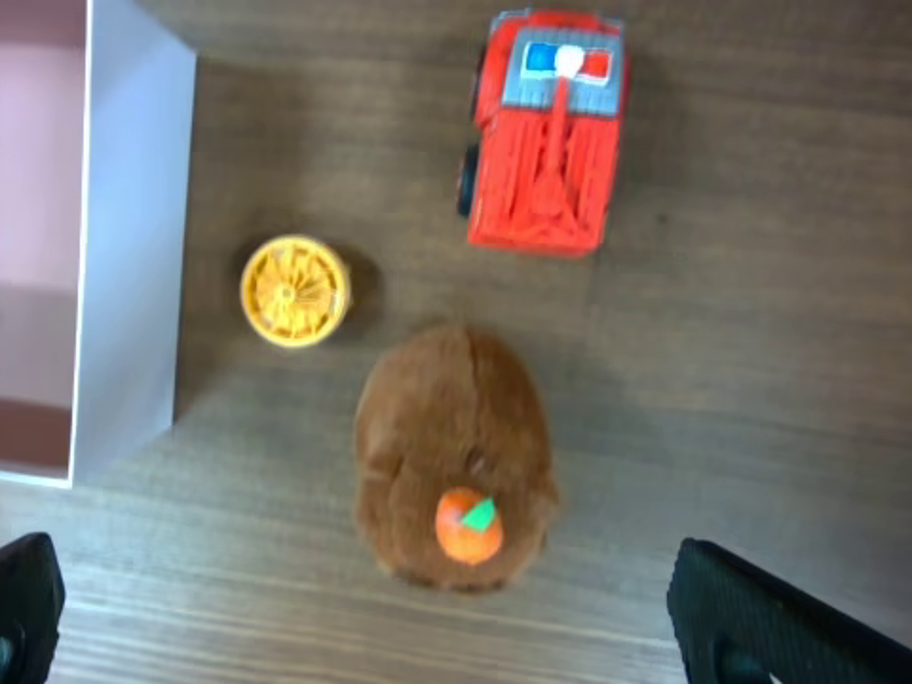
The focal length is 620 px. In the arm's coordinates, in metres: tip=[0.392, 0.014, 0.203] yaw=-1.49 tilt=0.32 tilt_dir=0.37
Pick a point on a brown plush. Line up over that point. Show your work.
Brown plush: pixel (449, 417)
Spot straight below the gripper: (406, 388)
Error right in the picture ≈ 0.015 m
Error up in the picture ≈ -0.007 m
Picture right, in the arm's axes = (cos(yaw), sin(yaw)) = (cos(-1.49), sin(-1.49)) = (0.081, -0.997)
Picture up, in the arm's axes = (-sin(yaw), cos(yaw)) = (0.997, 0.081)
Move = error right × picture right + error up × picture up = 0.015 × (0.081, -0.997) + (-0.007) × (0.997, 0.081) = (-0.006, -0.016) m
Target = tip + move = (0.392, 0.014) + (-0.006, -0.016) = (0.386, -0.002) m
Length of the move = √((-0.006)² + (-0.016)²) = 0.017 m
Lined up already (within 0.02 m)? 0.017 < 0.02, so yes
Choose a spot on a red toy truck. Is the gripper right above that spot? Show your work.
Red toy truck: pixel (551, 76)
Spot straight below the gripper: (406, 388)
Error right in the picture ≈ 0.050 m
Error up in the picture ≈ 0.113 m
Picture right, in the arm's axes = (cos(yaw), sin(yaw)) = (cos(-1.49), sin(-1.49)) = (0.081, -0.997)
Picture up, in the arm's axes = (-sin(yaw), cos(yaw)) = (0.997, 0.081)
Move = error right × picture right + error up × picture up = 0.050 × (0.081, -0.997) + 0.113 × (0.997, 0.081) = (0.117, -0.041) m
Target = tip + move = (0.392, 0.014) + (0.117, -0.041) = (0.509, -0.027) m
Length of the move = √(0.117² + (-0.041)²) = 0.124 m
Lined up (within 0.02 m)? 0.124 ≥ 0.02, so no
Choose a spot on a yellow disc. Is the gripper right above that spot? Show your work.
Yellow disc: pixel (293, 278)
Spot straight below the gripper: (406, 388)
Error right in the picture ≈ -0.055 m
Error up in the picture ≈ 0.040 m
Picture right, in the arm's axes = (cos(yaw), sin(yaw)) = (cos(-1.49), sin(-1.49)) = (0.081, -0.997)
Picture up, in the arm's axes = (-sin(yaw), cos(yaw)) = (0.997, 0.081)
Move = error right × picture right + error up × picture up = -0.055 × (0.081, -0.997) + 0.040 × (0.997, 0.081) = (0.035, 0.058) m
Target = tip + move = (0.392, 0.014) + (0.035, 0.058) = (0.427, 0.072) m
Length of the move = √(0.035² + 0.058²) = 0.068 m
Lined up (within 0.02 m)? 0.068 ≥ 0.02, so no
